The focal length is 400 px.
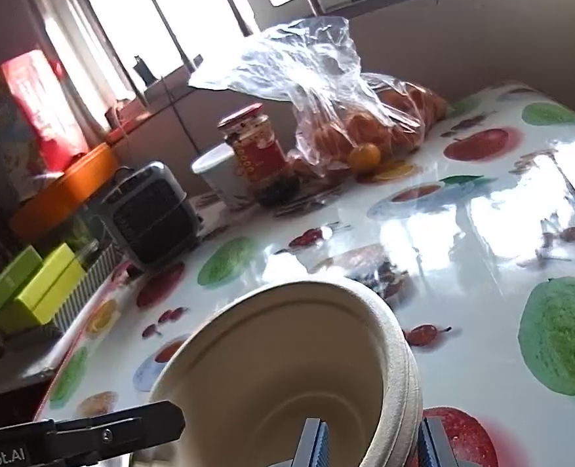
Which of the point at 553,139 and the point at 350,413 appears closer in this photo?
the point at 350,413

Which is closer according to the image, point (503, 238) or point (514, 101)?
point (503, 238)

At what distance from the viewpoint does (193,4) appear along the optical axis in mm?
721

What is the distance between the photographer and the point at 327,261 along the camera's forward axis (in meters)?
0.367

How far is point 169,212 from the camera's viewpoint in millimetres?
562

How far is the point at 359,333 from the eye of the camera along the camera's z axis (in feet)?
0.501

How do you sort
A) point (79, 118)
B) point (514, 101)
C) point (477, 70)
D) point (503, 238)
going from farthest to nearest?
point (79, 118) → point (477, 70) → point (514, 101) → point (503, 238)

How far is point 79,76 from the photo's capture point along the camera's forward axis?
86.6 cm

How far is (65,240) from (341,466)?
0.837 m

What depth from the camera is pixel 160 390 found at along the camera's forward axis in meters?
0.181

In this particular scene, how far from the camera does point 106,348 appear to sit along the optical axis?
46.2 cm

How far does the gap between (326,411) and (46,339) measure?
688 millimetres

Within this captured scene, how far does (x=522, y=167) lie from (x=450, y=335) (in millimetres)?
222

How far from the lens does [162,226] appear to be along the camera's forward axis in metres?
0.562

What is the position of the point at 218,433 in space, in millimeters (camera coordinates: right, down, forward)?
(-37, 94, 178)

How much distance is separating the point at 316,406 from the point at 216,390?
0.051 m

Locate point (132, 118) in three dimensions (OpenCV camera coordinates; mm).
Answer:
(-364, -278, 869)

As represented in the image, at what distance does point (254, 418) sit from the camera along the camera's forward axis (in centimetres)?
18.4

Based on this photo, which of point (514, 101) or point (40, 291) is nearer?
point (514, 101)

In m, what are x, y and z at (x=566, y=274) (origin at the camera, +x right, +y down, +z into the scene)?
(0.179, 0.019, 0.217)

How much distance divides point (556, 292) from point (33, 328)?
2.641ft

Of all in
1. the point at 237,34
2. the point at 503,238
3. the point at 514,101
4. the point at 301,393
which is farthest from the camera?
the point at 237,34

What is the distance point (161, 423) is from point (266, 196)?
420 millimetres
